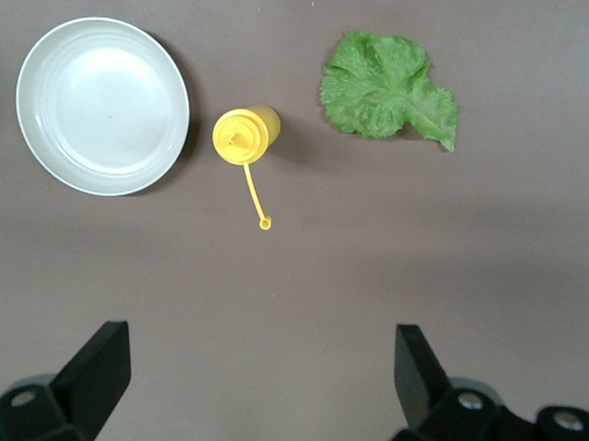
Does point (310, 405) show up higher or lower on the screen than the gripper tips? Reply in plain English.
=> Point (310, 405) is lower in the photo.
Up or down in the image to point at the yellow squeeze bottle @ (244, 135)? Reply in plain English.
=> For pointing at the yellow squeeze bottle @ (244, 135), the required shift in the wrist image is up.
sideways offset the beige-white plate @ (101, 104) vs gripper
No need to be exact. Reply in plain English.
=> Taken left-right from the claw, the beige-white plate @ (101, 104) is located 21 cm left.
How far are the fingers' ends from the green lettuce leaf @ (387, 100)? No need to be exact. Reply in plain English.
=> The green lettuce leaf @ (387, 100) is located 37 cm from the end effector's fingertips.
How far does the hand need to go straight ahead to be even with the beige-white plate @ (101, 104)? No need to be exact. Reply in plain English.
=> The fingertips would draw level with the beige-white plate @ (101, 104) after a forward move of 38 cm.
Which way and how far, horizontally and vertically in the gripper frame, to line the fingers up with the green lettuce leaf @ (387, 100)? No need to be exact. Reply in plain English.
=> Aligning the claw with the green lettuce leaf @ (387, 100) in gripper coordinates takes 11 cm right and 10 cm up.
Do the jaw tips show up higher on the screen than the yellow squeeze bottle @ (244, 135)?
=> No.
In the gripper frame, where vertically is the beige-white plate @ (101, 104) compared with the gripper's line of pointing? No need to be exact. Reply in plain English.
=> To line the gripper up with the beige-white plate @ (101, 104) in its own frame, it must move 9 cm up.
